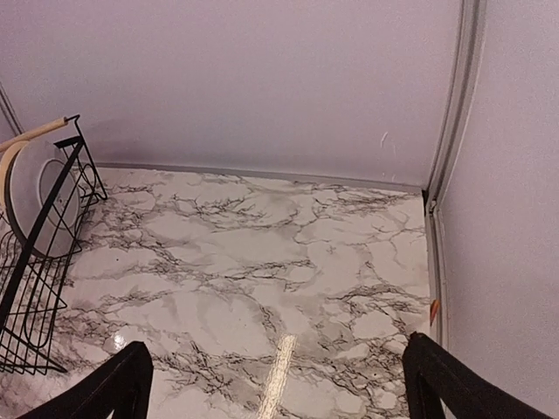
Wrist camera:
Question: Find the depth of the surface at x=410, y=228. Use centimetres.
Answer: 45 centimetres

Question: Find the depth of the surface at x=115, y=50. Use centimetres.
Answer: 48 centimetres

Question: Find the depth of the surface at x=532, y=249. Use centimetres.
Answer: 19 centimetres

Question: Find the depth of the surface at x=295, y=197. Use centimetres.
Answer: 53 centimetres

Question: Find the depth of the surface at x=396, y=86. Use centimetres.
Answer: 42 centimetres

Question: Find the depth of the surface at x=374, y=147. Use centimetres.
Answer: 50 centimetres

